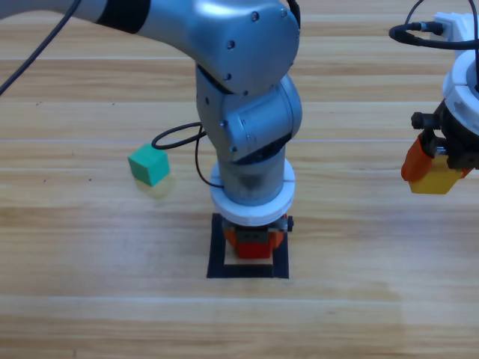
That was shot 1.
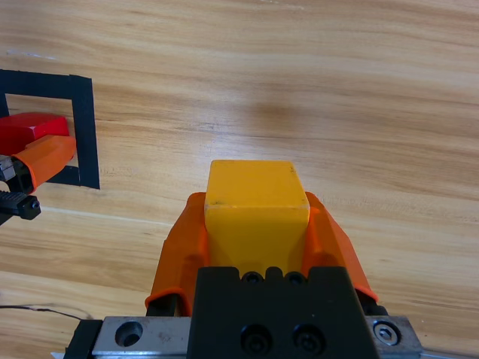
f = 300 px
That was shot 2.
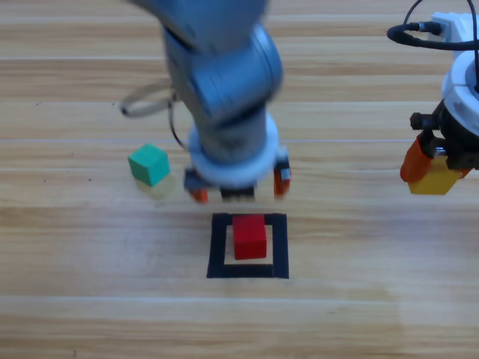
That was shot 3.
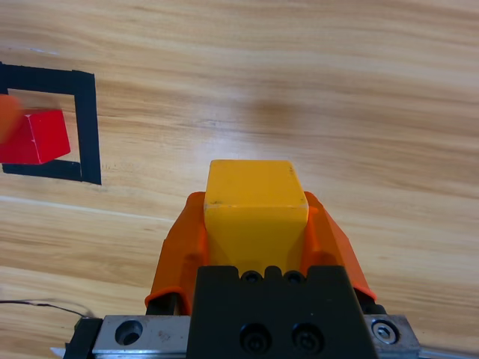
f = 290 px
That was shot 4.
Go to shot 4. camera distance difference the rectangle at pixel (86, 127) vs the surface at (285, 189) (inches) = 6
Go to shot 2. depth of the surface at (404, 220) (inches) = 11
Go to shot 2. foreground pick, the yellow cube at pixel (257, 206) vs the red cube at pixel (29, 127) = yellow cube
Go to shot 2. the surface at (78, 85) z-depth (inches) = 10
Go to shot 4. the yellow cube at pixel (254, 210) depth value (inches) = 4
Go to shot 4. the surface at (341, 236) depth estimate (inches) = 4
